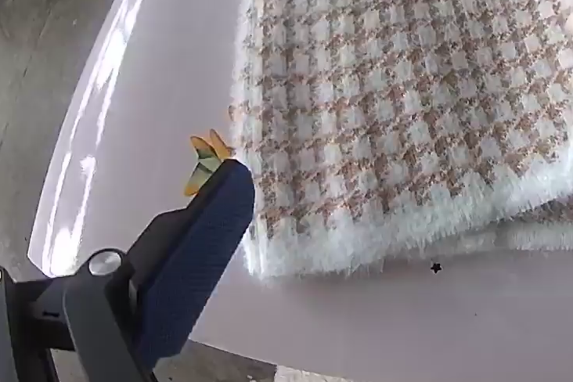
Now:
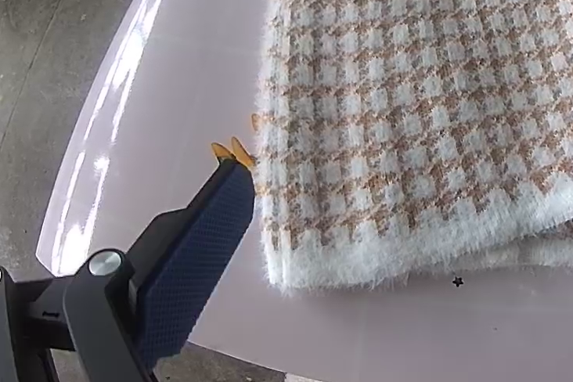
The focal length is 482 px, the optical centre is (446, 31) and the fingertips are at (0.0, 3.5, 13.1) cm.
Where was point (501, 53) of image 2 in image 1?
[473, 36]
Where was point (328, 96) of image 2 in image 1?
[301, 85]
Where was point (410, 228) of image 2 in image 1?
[384, 213]
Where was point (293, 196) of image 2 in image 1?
[267, 184]
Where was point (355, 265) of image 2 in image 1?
[331, 253]
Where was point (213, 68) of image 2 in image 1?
[192, 63]
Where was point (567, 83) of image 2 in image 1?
[540, 64]
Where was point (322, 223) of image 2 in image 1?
[297, 211]
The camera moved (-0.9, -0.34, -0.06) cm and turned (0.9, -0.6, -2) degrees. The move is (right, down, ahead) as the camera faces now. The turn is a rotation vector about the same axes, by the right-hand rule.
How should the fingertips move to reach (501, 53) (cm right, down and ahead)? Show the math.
Same point in image 1: (473, 36)
Lens distortion: small
Without the rotation = (473, 36) rotated by (-0.9, 0.6, 2) degrees = (478, 45)
Parallax in x = 478 - 501 = -23 px
Pixels from centre = 478 - 446 = 32 px
Depth = (focal length × move right - pixels from centre × move ahead) / parallax = (482 × (-0.9) - 32 × (-0.06)) / (-23) = (-433.8 - (-1.92)) / (-23) = -431.88 / (-23) = 18.8 cm
Right of the camera = (x - centre x) × depth / focal length = (501 - 446) × 18.8 / 482 = 2.1 cm
Down from the camera = (y - centre y) × depth / focal length = (53 - 31) × 18.8 / 482 = 0.9 cm
From the fingertips = (right, down, depth) - fingertips = (2.1, 0.9, 18.8) - (0.0, 3.5, 13.1) = (2.1, -2.6, 5.7) cm
If I closed now, would that point be between the fingertips? no
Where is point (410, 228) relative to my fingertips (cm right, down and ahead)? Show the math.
Same point in image 1: (384, 213)
Lens distortion: significant, but it mostly cancels in the depth
Without the rotation = (384, 213) rotated by (-0.9, 0.6, 2) degrees = (382, 219)
Parallax in x = 382 - 410 = -28 px
Pixels from centre = 382 - 446 = -64 px
Depth = (focal length × move right - pixels from centre × move ahead) / parallax = (482 × (-0.9) - (-64) × (-0.06)) / (-28) = (-433.8 - 3.84) / (-28) = -437.64 / (-28) = 15.6 cm
Right of the camera ≈ -1.2 cm
Down from the camera ≈ 6.8 cm
From the fingertips = (right, down, depth) - fingertips = (-1.2, 6.8, 15.6) - (0.0, 3.5, 13.1) = (-1.2, 3.3, 2.5) cm
If I closed now, would that point be between the fingertips? no
